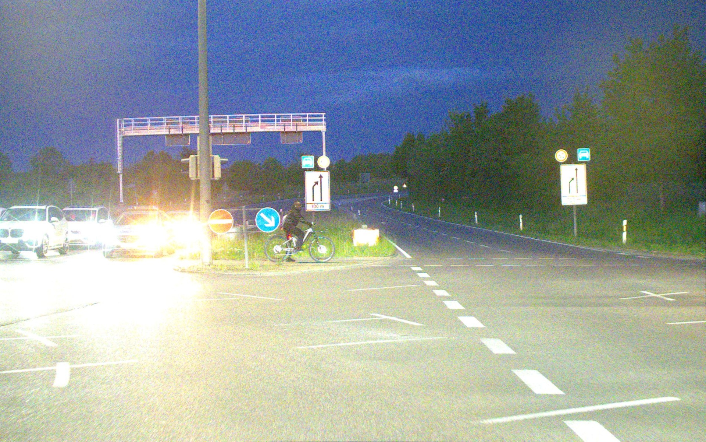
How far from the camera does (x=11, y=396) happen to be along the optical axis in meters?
10.5

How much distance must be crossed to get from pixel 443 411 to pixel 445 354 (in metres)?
3.86

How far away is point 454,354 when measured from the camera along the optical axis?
13475 millimetres

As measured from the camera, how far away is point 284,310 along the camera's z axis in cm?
1917

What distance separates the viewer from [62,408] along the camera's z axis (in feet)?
31.9

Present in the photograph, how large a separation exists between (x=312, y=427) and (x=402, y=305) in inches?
449

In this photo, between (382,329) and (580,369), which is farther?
(382,329)

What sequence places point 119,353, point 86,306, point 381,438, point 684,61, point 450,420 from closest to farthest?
point 381,438, point 450,420, point 119,353, point 86,306, point 684,61

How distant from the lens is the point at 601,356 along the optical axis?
1339cm

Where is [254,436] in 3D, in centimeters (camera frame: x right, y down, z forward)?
(-65, 148, 856)

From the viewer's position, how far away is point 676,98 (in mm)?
60171

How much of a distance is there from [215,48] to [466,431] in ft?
82.5

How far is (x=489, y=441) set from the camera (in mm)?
8496

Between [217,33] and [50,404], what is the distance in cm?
2401

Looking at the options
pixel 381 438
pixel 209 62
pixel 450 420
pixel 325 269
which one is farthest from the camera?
pixel 209 62

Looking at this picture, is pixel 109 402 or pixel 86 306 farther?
pixel 86 306

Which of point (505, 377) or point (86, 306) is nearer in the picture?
point (505, 377)

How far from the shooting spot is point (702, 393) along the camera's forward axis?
10.7 m

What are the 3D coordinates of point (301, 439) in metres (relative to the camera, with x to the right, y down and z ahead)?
(-0.33, 1.47, 8.39)

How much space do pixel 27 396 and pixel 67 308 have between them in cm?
934

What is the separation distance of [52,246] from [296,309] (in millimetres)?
22224

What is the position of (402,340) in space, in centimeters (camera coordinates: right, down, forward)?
(61, 145, 1487)

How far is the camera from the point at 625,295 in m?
22.3
